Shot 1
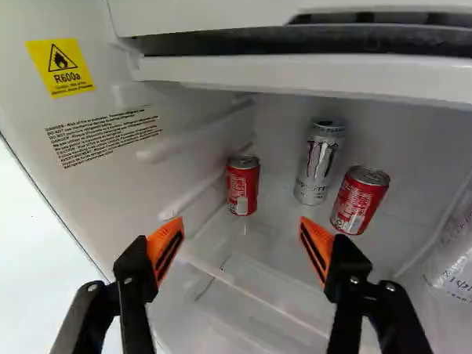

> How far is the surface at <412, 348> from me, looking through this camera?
7.4 centimeters
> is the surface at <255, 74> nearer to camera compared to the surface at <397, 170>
Yes
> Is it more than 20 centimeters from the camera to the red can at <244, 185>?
Yes
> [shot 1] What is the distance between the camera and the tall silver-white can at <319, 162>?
30.9 centimeters
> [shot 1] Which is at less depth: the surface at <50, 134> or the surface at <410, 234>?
The surface at <50, 134>
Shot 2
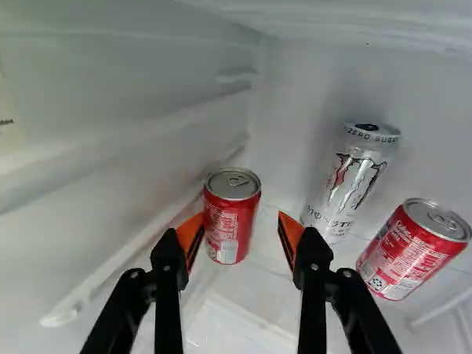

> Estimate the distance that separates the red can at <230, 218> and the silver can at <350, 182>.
12.9 centimeters
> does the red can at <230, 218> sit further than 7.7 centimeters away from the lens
Yes
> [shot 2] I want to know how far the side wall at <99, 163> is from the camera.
10.2 centimeters
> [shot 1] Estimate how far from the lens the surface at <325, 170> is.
31.5 centimeters
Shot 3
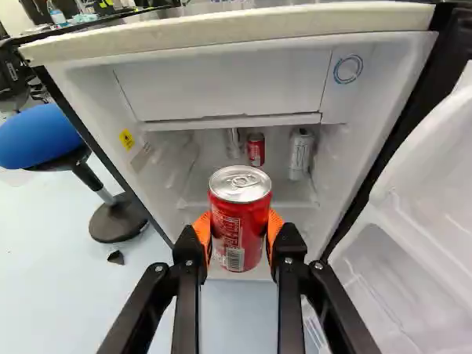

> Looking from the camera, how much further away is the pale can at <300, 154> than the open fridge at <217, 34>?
29.9 centimeters
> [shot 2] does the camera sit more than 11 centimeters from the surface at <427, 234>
Yes
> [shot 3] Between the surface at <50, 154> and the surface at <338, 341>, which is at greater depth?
The surface at <50, 154>
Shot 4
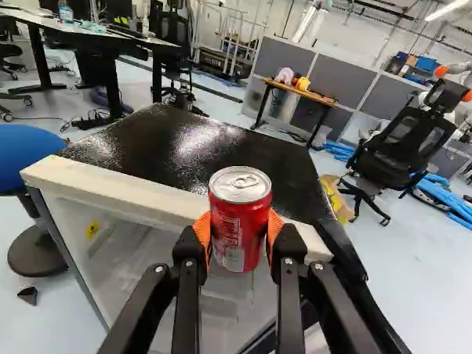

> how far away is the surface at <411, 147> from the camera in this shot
140.0 centimeters
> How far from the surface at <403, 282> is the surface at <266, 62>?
302.7 centimeters
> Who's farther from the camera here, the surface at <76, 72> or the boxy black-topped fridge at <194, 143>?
The surface at <76, 72>
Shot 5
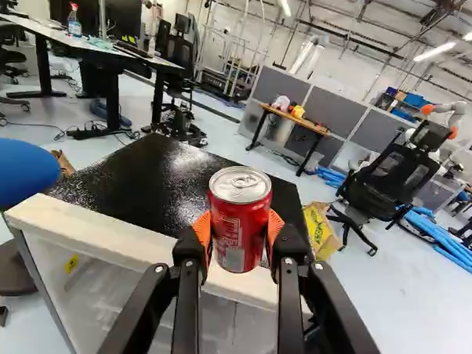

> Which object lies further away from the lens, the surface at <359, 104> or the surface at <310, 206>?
The surface at <359, 104>
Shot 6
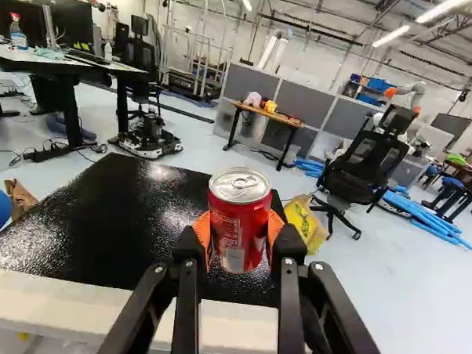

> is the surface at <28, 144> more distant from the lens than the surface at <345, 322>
Yes
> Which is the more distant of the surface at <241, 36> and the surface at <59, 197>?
The surface at <241, 36>
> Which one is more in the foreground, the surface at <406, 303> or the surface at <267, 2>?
The surface at <406, 303>
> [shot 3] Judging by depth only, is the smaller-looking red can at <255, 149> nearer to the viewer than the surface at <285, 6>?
No
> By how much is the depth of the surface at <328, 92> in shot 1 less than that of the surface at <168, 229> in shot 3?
38.1 centimeters
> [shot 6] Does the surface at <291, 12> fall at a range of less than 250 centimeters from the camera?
No
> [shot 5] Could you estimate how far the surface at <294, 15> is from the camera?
558.0 centimeters
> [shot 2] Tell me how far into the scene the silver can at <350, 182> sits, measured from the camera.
19.2 centimeters
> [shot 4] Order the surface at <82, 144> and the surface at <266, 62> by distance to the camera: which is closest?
The surface at <82, 144>
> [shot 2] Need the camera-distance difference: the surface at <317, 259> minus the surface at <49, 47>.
4.7 centimeters
